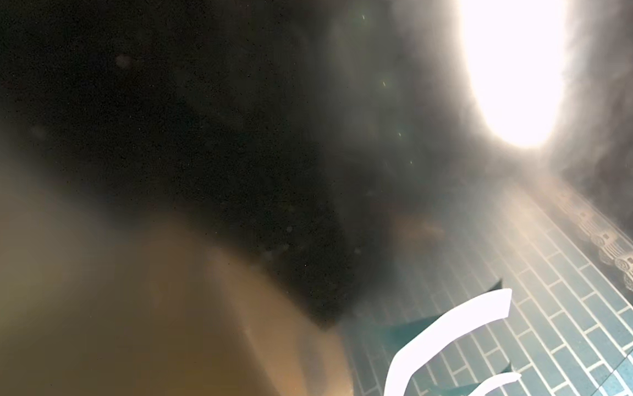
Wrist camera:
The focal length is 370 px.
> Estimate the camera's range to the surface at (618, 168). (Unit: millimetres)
69 mm
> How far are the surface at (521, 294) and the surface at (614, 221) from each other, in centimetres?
3 cm
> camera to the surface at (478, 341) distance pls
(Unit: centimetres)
11 cm
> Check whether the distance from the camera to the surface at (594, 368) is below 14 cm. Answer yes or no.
no
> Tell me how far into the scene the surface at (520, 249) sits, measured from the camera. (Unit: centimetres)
8 cm
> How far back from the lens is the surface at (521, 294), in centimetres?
10 cm
